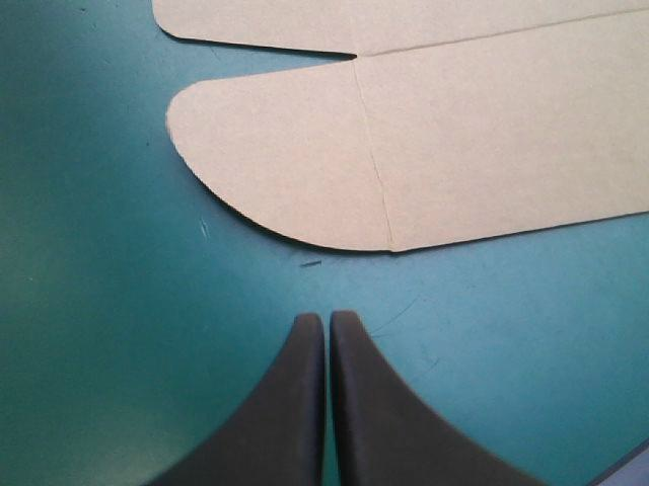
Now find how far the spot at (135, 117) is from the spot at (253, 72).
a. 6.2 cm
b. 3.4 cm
a
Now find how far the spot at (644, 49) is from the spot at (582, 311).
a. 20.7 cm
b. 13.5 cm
b
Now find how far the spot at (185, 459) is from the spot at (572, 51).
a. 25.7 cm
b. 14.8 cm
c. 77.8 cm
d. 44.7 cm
a
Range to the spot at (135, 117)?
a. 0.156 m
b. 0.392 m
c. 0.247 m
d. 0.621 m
c
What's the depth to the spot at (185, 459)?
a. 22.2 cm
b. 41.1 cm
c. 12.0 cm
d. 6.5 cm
d
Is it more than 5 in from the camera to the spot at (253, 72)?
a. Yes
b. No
a
